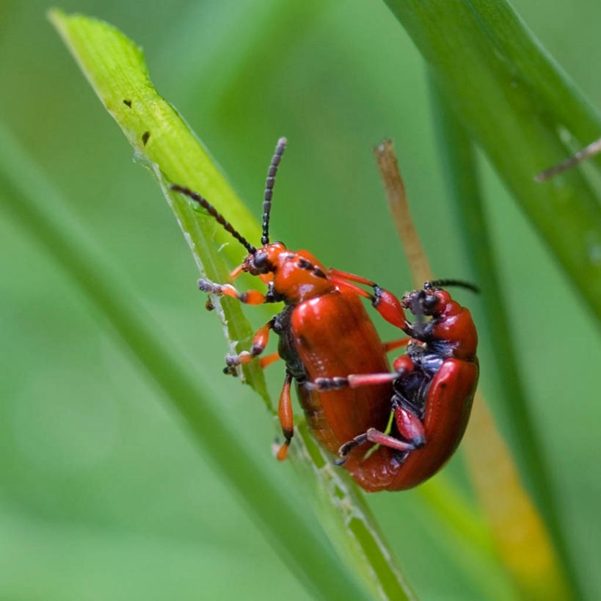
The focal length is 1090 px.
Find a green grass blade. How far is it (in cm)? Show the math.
Location: (167, 161)
Edges: (82, 17), (267, 401)
Apparent size = √((267 - 82)² + (401 - 17)²) = 426 px
Actual size ≈ 1.1 cm
Depth = focal length · actual size / apparent size = 1090 · 1.1 / 426 = 2.8 cm
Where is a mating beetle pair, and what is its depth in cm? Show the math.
Location: (359, 358)
Edges: (186, 188), (450, 455)
Apparent size = √((450 - 186)² + (455 - 188)²) = 375 px
Actual size ≈ 1.2 cm
Depth = focal length · actual size / apparent size = 1090 · 1.2 / 375 = 3.5 cm
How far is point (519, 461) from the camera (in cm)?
3.4
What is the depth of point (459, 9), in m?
0.025
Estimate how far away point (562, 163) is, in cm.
2.6
